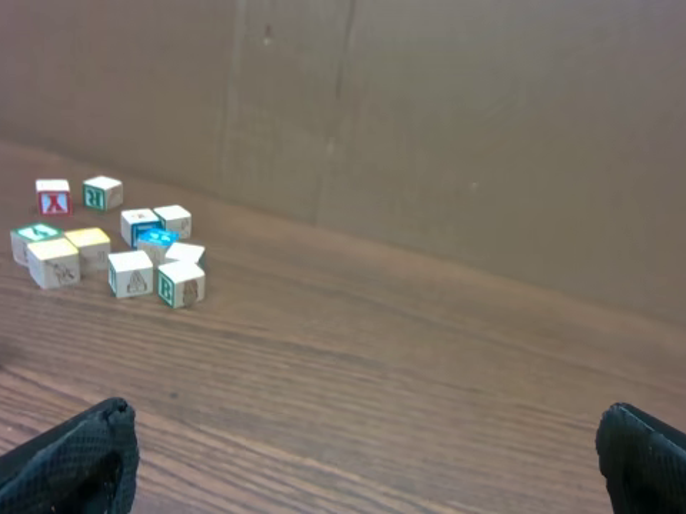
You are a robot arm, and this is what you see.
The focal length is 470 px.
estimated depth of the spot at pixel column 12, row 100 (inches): 28
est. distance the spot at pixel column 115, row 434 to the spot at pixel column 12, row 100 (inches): 32
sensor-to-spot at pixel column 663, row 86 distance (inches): 19
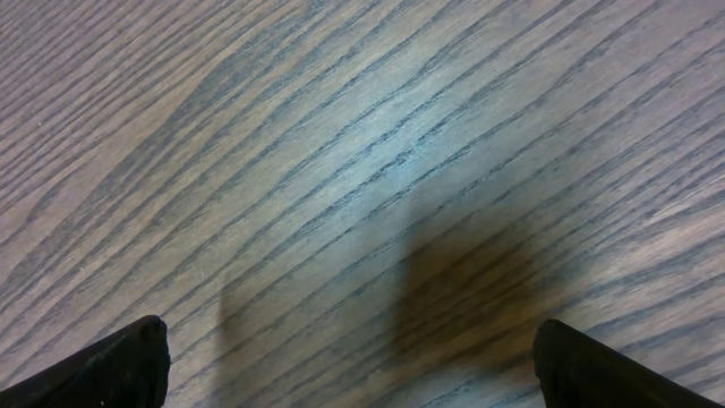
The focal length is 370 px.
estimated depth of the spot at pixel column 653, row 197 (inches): 4
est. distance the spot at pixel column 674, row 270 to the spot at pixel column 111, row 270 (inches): 7
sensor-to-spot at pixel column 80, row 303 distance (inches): 5
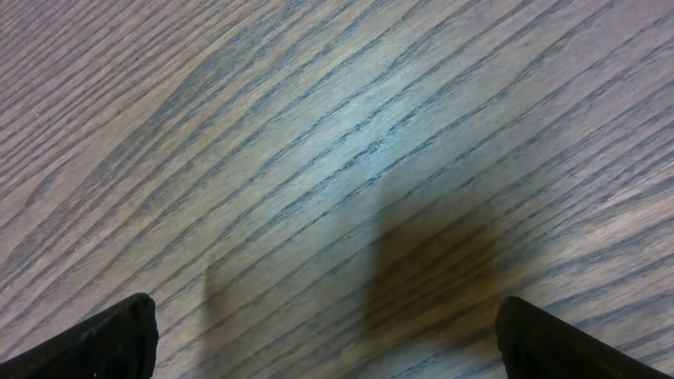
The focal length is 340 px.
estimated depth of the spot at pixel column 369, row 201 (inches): 5
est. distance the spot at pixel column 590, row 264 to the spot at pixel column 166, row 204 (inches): 6
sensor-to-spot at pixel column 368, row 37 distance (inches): 5
